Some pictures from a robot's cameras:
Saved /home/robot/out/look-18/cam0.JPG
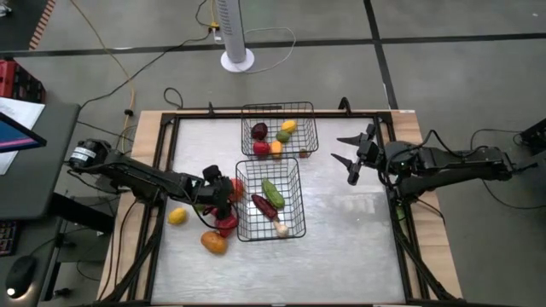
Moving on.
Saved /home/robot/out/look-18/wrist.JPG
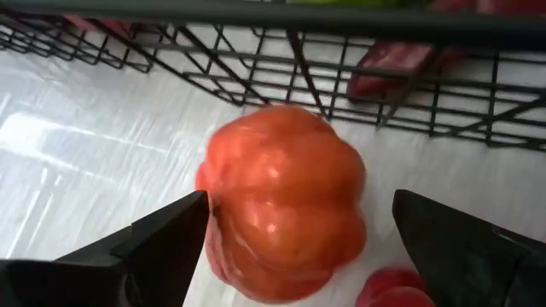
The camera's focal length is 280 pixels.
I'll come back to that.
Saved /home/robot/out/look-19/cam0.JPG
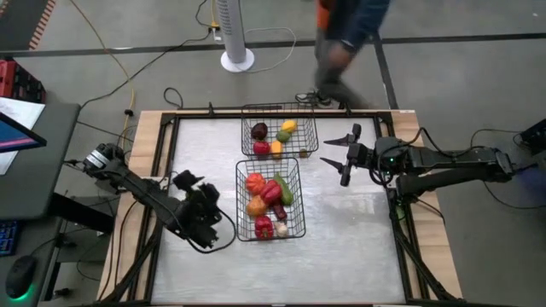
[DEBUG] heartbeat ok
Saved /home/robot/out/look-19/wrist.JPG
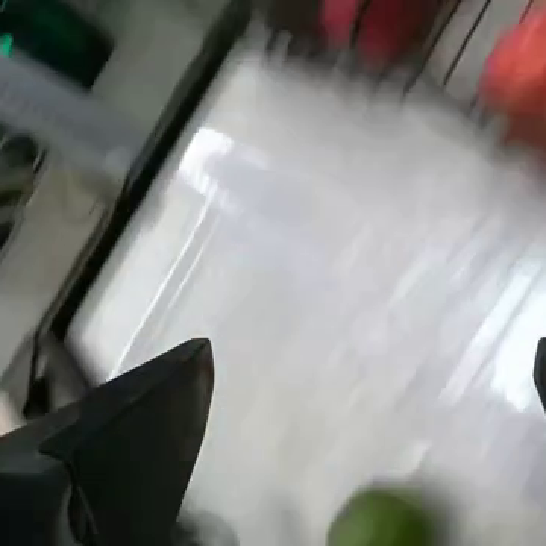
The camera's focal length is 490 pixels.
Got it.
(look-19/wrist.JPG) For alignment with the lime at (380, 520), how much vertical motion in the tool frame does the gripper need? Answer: 4.8 inches down.
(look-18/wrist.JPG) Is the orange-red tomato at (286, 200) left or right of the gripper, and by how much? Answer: 0.3 inches left.
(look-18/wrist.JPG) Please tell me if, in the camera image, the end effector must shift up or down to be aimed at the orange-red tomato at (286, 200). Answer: Up.
